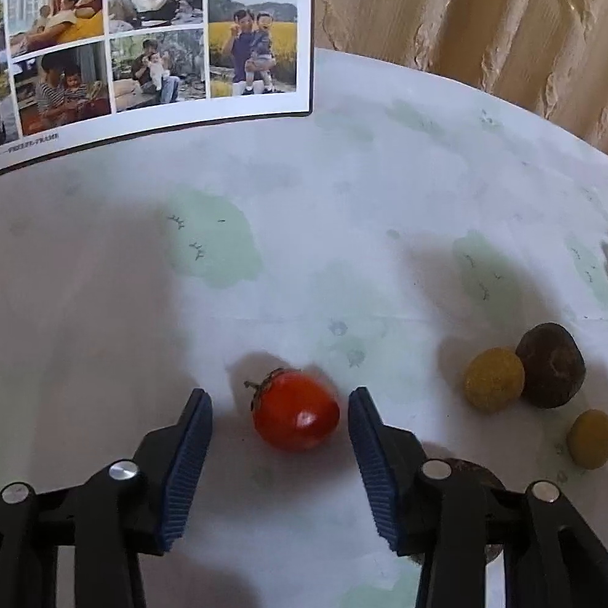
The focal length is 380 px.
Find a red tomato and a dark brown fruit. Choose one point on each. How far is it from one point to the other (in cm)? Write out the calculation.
Red tomato: at (295, 412), depth ≈ 11.0 cm
Dark brown fruit: at (552, 360), depth ≈ 13.4 cm
Difference in the image plane ≈ 11.6 cm
Depth difference = 13.4 - 11.0 = 2.4 cm
Distance = sqrt(difference in the image plane^2 + depth difference^2) = sqrt(11.6^2 + 2.4^2) = 11.8 cm
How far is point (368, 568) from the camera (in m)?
0.098
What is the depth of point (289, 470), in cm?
11.7
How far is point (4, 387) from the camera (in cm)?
11.5
